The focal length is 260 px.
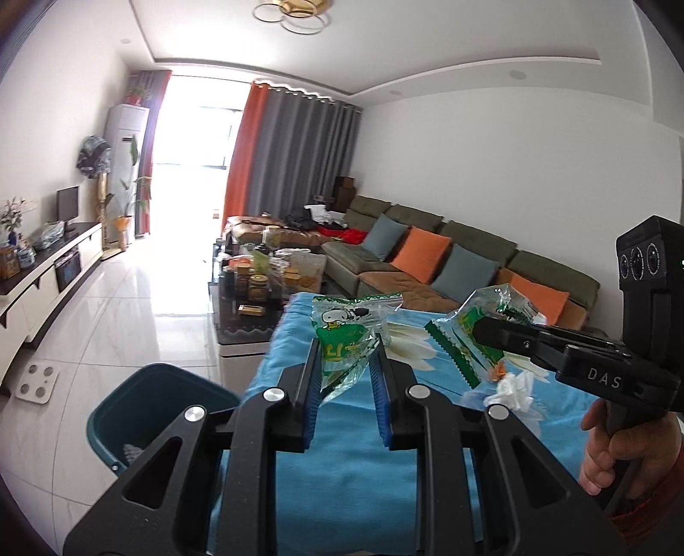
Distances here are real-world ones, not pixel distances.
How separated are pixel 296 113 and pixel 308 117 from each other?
0.195 meters

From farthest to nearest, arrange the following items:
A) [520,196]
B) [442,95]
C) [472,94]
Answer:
[442,95] > [472,94] > [520,196]

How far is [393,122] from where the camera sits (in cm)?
314.2

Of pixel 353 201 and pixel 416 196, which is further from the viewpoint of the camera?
pixel 353 201

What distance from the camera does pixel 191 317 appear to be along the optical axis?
1639 mm

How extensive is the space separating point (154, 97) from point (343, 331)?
158.97 inches

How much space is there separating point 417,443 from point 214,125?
4.166 meters

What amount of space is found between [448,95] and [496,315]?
10.471ft

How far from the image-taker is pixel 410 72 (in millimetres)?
2252

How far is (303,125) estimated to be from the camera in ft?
11.364

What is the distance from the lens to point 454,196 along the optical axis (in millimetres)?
2353

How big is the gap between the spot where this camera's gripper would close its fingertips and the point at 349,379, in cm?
2.8

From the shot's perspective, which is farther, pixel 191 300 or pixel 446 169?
pixel 446 169

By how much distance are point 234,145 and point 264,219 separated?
1230 millimetres

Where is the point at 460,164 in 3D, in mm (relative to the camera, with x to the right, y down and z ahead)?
(1160, -1115, 2277)

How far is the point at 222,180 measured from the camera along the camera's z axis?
342.1 centimetres

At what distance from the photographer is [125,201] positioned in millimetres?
2290

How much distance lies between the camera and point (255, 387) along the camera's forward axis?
288mm

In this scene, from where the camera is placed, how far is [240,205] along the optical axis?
3.450 metres

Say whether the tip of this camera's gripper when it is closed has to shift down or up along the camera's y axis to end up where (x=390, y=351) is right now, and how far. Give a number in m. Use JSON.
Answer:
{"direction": "down", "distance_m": 0.092}

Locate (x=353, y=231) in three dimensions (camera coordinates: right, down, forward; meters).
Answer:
(0.104, -0.506, 2.902)

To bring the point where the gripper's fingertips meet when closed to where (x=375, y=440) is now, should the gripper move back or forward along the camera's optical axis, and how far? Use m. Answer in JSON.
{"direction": "forward", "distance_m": 0.120}

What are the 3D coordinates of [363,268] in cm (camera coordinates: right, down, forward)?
(15.0, -6.6, 209.9)

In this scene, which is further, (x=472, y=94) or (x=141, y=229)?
(x=141, y=229)

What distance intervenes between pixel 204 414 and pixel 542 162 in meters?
2.402

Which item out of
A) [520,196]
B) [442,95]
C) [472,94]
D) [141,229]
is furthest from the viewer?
[141,229]

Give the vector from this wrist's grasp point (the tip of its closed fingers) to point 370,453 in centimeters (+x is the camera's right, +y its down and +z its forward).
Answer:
(2.8, 15.2, 10.2)
